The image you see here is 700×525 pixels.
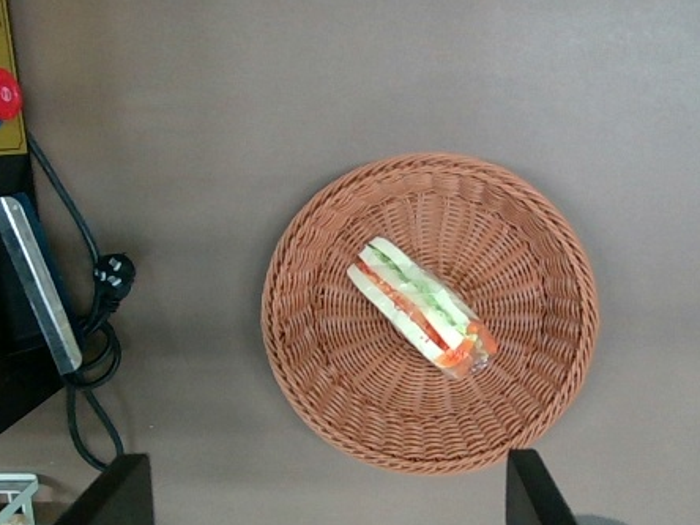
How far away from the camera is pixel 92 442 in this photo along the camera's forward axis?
2.158 feet

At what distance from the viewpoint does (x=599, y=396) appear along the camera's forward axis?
58.8cm

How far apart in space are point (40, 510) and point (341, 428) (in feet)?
1.179

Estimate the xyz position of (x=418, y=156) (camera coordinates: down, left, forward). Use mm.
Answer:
(-88, -58, 504)

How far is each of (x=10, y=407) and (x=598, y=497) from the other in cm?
56.2

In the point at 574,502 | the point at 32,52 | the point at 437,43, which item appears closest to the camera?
the point at 437,43

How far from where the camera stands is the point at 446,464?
1.830 feet

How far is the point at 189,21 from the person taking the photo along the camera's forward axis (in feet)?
1.815

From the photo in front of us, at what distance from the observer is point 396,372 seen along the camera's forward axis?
0.587m

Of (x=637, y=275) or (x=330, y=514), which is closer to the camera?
(x=637, y=275)

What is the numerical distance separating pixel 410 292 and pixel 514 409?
0.167 meters

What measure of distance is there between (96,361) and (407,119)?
379 mm

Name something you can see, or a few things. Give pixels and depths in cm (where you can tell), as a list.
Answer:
- round reddish-brown basket (327, 393): 58.1 cm
- sandwich (420, 305): 48.4 cm
- cable plug (112, 278)

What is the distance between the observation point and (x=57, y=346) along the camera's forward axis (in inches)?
20.94

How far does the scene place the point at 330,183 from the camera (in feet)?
1.871

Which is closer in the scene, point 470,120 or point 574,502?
point 470,120

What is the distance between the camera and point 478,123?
543 mm

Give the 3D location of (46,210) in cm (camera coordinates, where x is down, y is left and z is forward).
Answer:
(-4.9, 28.5, 60.6)
